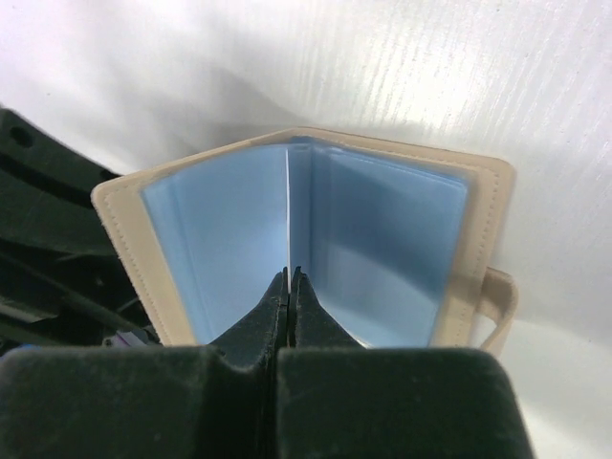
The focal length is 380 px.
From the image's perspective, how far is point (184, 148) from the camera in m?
0.207

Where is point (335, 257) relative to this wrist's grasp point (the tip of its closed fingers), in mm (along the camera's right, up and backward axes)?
(18, 8, -17)

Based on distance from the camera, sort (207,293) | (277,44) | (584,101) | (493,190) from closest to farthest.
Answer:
(584,101)
(493,190)
(277,44)
(207,293)

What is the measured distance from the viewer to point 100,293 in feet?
0.518

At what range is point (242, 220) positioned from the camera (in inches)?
6.07

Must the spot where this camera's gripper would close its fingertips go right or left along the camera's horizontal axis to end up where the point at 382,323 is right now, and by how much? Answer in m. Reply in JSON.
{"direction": "right", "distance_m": 0.039}

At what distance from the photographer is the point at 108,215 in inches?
5.22

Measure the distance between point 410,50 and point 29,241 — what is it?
135 mm

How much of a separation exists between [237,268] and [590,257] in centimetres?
12.8

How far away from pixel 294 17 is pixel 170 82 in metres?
0.084

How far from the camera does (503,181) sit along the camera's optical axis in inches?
4.61

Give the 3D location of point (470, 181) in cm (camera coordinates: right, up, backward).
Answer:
(5.2, 1.6, -12.0)

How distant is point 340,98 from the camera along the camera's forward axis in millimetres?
136

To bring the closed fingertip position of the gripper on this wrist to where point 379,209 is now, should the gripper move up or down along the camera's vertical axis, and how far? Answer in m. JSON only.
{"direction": "up", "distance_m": 0.028}

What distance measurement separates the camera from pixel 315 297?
0.114 metres

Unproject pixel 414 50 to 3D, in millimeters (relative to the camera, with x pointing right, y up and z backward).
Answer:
(32, 55, -114)

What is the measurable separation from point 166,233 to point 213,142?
0.065 meters

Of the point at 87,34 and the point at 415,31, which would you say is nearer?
the point at 415,31

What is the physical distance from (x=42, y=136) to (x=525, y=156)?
6.59 inches

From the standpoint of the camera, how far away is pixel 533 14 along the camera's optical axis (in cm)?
9.4

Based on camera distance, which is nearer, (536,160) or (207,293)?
(536,160)

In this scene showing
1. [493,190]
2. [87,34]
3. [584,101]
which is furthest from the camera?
[87,34]

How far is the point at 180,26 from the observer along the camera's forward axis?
16.4 centimetres

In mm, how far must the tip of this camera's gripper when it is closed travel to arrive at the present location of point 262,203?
34

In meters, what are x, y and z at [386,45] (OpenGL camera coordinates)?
(0.025, 0.059, -0.118)

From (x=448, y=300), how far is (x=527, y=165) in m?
0.058

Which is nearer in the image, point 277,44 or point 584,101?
point 584,101
